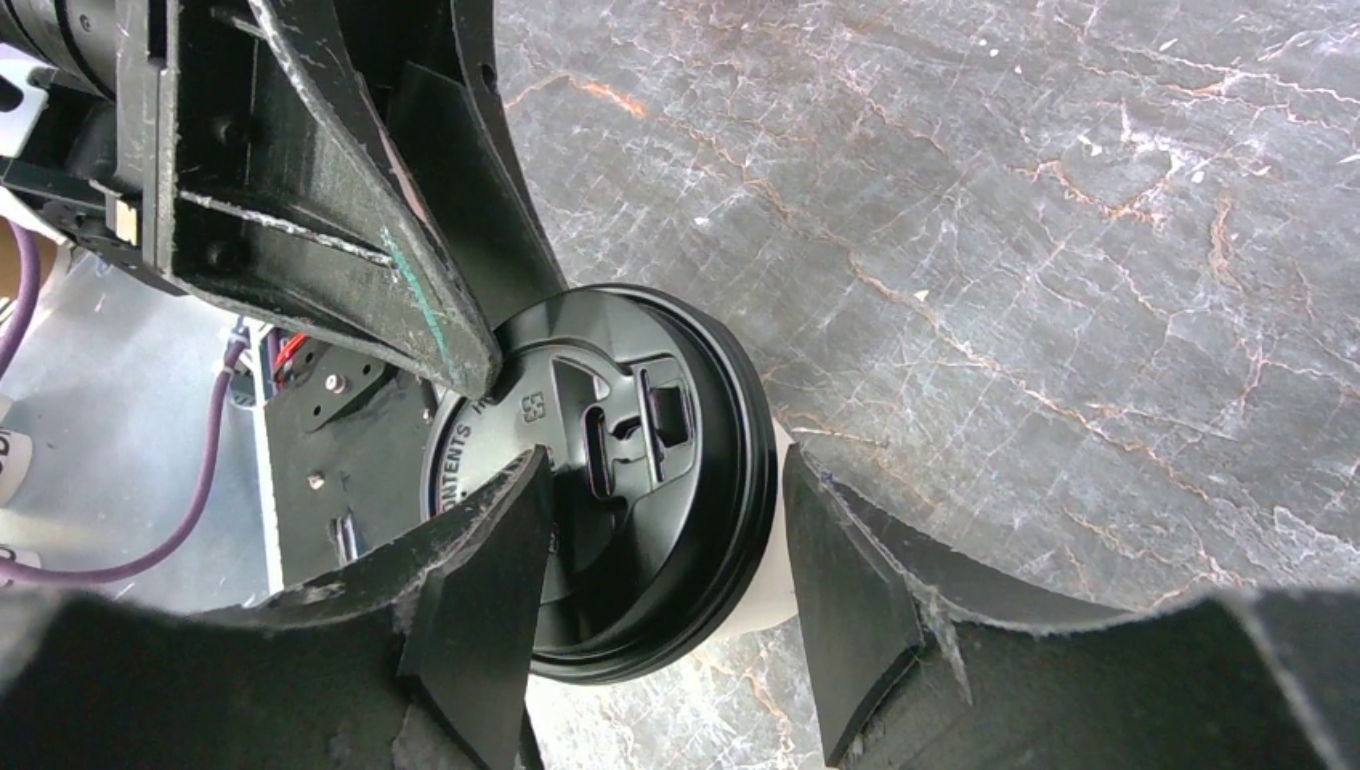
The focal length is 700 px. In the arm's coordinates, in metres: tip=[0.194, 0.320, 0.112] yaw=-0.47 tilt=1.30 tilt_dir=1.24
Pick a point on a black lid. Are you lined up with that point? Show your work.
Black lid: pixel (631, 384)
Where the gripper would land if lowered vertically: (669, 465)
Offset right in the image ≈ -0.003 m
Offset up in the image ≈ 0.015 m
Image right, in the arm's axes = (cos(yaw), sin(yaw)) = (cos(-0.47), sin(-0.47)) = (0.892, -0.453)
Image up, in the arm's axes = (-sin(yaw), cos(yaw)) = (0.453, 0.892)
Move = offset right × image right + offset up × image up = -0.003 × (0.892, -0.453) + 0.015 × (0.453, 0.892) = (0.004, 0.015) m
Target = tip + move = (0.194, 0.320) + (0.004, 0.015) = (0.198, 0.335) m
Distance to move = √(0.004² + 0.015²) = 0.016 m
Lined up (within 0.02 m)? 0.016 < 0.02, so yes
